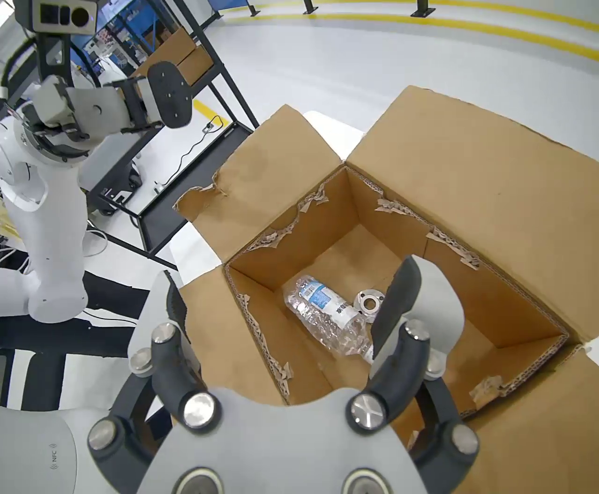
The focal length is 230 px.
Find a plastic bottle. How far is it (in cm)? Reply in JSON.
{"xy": [331, 319], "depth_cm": 34.5}
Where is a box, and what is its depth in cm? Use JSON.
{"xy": [446, 180], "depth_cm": 23.7}
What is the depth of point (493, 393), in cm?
17.5
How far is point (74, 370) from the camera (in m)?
1.30
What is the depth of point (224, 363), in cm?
25.6
